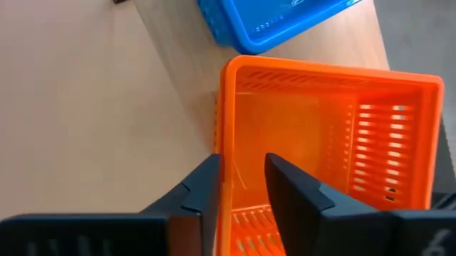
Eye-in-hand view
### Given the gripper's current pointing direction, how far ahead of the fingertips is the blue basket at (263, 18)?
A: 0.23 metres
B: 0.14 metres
A

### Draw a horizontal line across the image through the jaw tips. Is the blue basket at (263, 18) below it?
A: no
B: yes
A

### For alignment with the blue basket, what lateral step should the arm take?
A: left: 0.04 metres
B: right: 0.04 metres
B

